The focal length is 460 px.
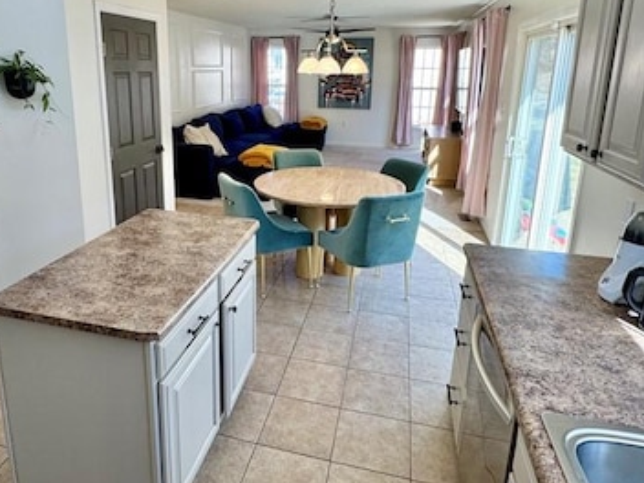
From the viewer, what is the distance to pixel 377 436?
7.33 ft

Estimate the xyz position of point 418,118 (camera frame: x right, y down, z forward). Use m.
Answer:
(1.73, -2.38, 8.72)

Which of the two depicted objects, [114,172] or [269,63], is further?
[269,63]

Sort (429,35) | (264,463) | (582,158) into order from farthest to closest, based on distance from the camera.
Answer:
(429,35)
(264,463)
(582,158)

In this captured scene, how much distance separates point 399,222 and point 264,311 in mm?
1069

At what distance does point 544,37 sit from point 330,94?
5.69 m

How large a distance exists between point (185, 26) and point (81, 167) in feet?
13.2

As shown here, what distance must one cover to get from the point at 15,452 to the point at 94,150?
2.02 metres

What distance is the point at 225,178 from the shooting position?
2.95 metres

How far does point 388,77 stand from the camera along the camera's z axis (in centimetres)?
854

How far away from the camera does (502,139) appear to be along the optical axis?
170 inches

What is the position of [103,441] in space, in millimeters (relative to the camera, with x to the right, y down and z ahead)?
(-705, 622, 1489)

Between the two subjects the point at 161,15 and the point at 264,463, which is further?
the point at 161,15

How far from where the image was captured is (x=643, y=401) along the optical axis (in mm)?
1241

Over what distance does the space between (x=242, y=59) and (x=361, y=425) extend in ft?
24.6

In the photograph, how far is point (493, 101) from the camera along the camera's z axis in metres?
4.63

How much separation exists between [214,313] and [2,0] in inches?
90.5

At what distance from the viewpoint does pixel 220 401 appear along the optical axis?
199 centimetres

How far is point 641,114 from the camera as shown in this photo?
52.3 inches

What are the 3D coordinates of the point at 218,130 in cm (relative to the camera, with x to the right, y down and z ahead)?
(-152, -162, 636)

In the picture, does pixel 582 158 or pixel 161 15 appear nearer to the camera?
pixel 582 158

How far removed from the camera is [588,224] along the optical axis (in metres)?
2.48

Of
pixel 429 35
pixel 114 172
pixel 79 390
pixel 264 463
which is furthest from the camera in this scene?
pixel 429 35
